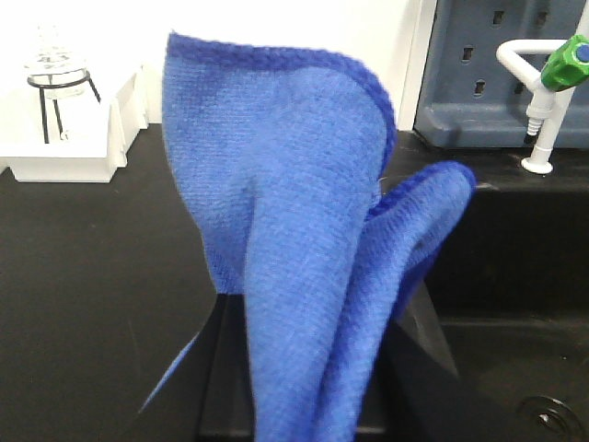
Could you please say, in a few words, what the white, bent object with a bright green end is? A tap (faucet)
Can you tell how far the blue cloth at x=304, y=250 is from the camera? A rough figure will do. approx. 9 centimeters
From this vantage point, how far off is the green-capped tap at x=552, y=92? A rough figure will do. approx. 47 centimeters
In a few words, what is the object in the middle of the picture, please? A blue cloth
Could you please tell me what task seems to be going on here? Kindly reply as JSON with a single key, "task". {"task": "holding up a cloth with the gripper near a sink and counter"}
